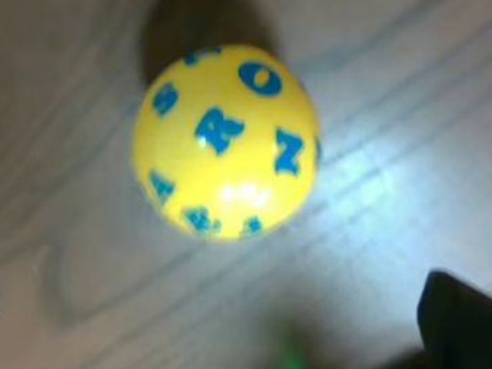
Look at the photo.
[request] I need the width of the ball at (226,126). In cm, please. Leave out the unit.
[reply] 5.9
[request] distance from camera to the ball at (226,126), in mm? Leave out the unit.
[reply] 127
